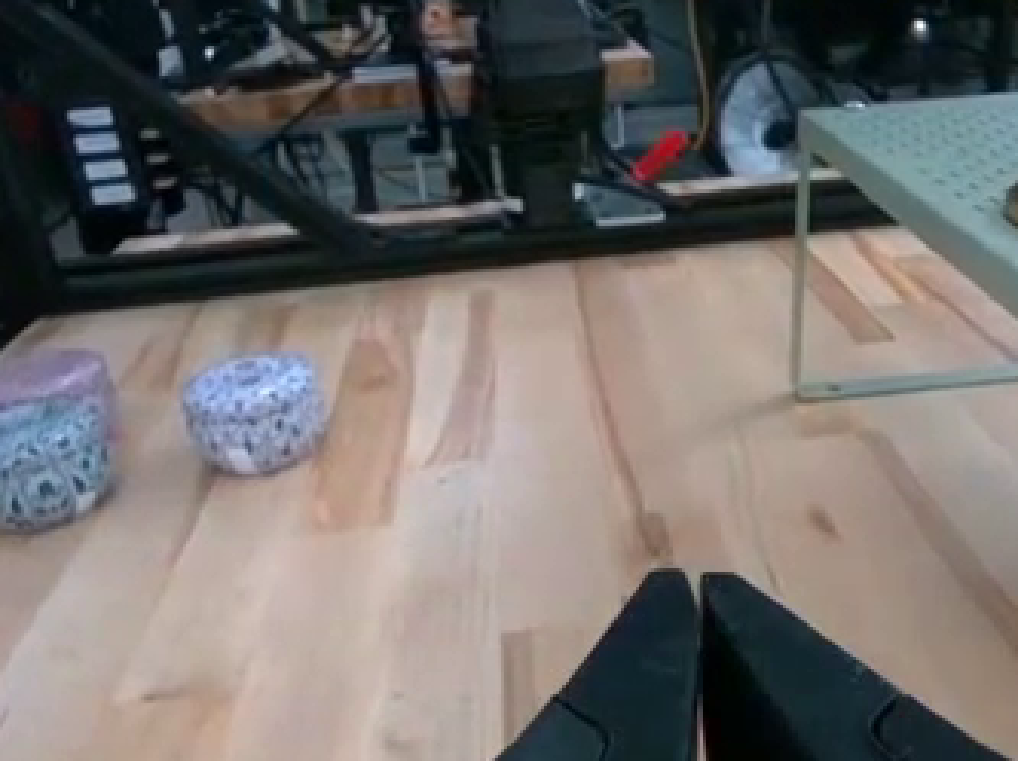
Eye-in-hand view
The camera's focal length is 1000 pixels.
The real width of the squat round holder at (252,404) is roughly two inches.
The estimated distance from the patterned lilac holder at (50,374) to the squat round holder at (252,404) is five inches.
